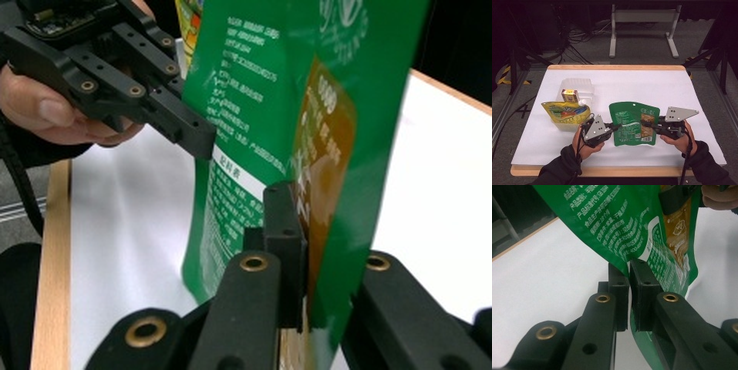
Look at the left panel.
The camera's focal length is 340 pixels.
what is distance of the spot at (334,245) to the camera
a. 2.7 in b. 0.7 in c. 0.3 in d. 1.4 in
a. 2.7 in

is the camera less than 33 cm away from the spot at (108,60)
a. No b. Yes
b. Yes

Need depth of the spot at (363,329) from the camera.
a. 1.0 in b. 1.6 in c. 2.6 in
c. 2.6 in

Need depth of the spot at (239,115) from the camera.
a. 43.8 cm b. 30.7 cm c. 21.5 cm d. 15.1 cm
d. 15.1 cm

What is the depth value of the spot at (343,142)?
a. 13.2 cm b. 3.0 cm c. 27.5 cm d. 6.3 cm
d. 6.3 cm

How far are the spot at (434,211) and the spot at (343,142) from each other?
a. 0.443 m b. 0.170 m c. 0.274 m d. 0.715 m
c. 0.274 m

